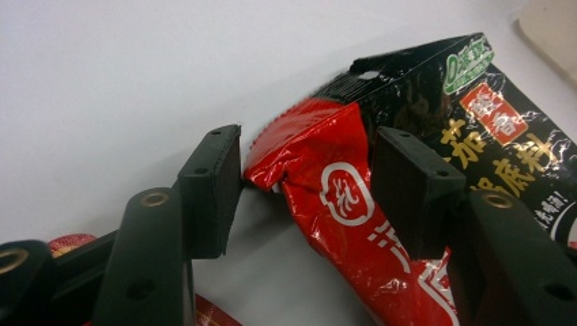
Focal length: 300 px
### How far away does the red sauce packet at (340, 224) sit from the point where this was shot? (in mm)
101 millimeters.

### Work out how far pixel (391, 188) is from the camera's viewpoint. (in mm)
91 millimeters.

### Compared with pixel (415, 162), is pixel (98, 127) closer to the camera? Return a boolean.
False

### From where the camera sits, does pixel (223, 15) lie nearer than pixel (301, 275)? Return a boolean.
False

### I need to know: is pixel (214, 262) over 300 millimeters from the camera? Return a boolean.
False

### What's the range from the camera to pixel (562, 241)? (in mm)
119 millimeters.

